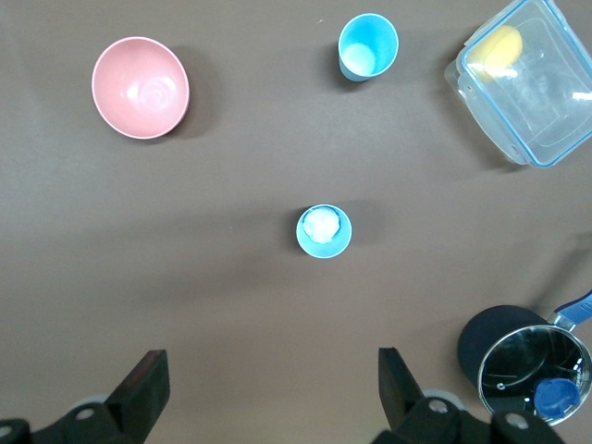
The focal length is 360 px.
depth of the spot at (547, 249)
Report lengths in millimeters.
582
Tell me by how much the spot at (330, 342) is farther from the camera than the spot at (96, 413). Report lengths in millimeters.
511
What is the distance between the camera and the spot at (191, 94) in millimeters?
547
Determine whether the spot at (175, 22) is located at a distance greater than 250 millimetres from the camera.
Yes.
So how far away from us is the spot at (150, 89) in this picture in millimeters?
535
